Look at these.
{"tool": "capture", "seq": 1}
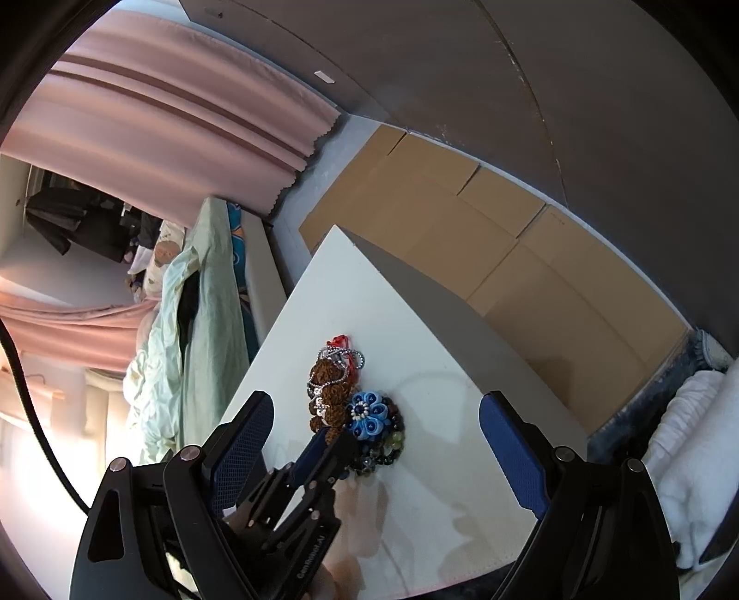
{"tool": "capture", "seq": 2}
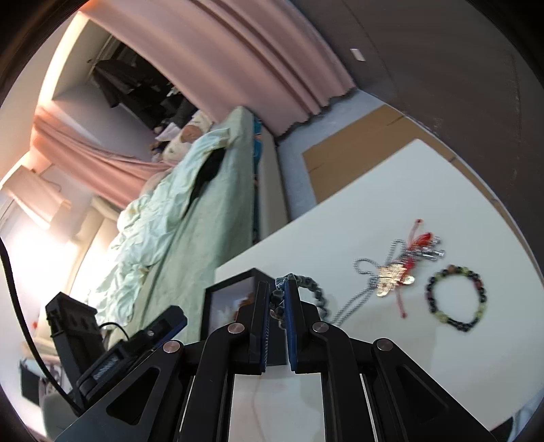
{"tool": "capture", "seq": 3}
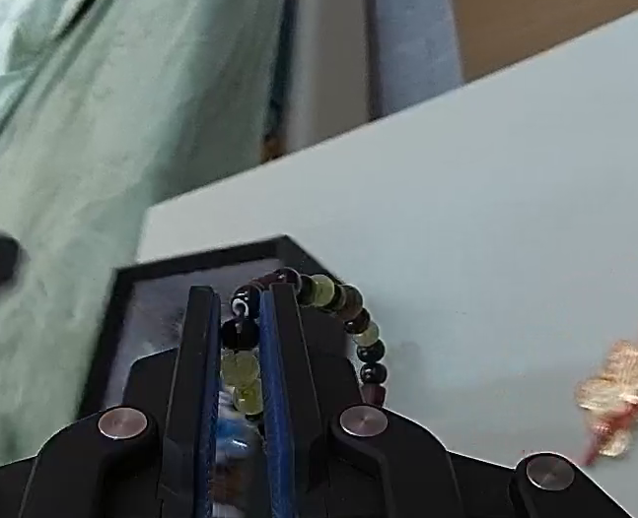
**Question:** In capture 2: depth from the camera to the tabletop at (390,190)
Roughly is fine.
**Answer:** About 24cm.

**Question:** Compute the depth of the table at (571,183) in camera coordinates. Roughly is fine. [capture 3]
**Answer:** Around 24cm.

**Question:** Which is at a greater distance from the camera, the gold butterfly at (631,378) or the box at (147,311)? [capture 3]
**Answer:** The box is further away.

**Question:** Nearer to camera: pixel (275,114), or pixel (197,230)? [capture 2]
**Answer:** Looks like pixel (197,230).

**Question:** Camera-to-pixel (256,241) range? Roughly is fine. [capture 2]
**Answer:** Pixel (256,241) sits about 63cm away.

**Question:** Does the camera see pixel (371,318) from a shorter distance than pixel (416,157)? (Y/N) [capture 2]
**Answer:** Y

